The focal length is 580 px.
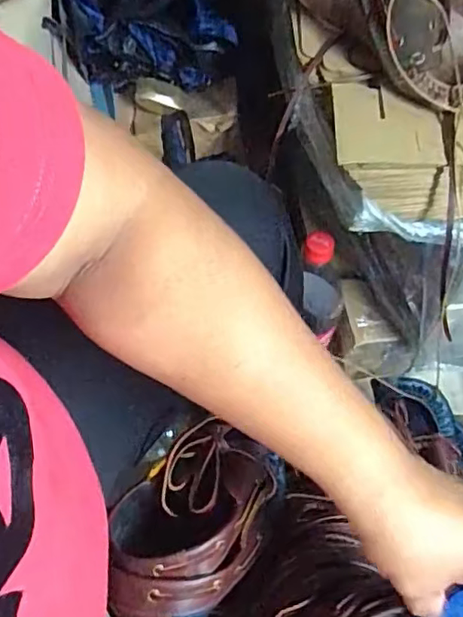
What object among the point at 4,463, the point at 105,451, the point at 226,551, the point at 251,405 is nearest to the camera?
the point at 4,463

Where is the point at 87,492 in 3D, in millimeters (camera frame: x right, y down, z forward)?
(-78, 100, 311)

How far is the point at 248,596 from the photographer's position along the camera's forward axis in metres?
0.47

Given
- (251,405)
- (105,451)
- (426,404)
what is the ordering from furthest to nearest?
1. (426,404)
2. (105,451)
3. (251,405)

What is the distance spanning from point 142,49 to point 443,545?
525mm

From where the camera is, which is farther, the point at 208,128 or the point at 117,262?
the point at 208,128

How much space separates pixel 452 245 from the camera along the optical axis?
0.46 m

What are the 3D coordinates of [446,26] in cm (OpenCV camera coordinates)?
(16.5, -21.7, 45.7)

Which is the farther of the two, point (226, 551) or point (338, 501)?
point (226, 551)

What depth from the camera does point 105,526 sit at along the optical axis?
1.137ft

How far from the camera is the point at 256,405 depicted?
0.28 meters

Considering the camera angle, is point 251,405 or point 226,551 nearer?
point 251,405

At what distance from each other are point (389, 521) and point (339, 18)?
409 millimetres

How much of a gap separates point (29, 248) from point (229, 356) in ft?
0.33

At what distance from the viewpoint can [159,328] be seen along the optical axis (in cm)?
26.3

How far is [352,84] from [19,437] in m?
0.39

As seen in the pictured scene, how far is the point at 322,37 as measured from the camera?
0.52m

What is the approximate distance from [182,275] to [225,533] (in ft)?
0.78

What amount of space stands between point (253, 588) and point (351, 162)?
0.34 m

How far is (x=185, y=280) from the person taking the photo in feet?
0.85

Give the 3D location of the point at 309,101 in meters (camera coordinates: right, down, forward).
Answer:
(0.065, -0.174, 0.495)

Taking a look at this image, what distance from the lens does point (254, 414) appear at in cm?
28.7

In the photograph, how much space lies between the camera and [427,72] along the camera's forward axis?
17.76 inches
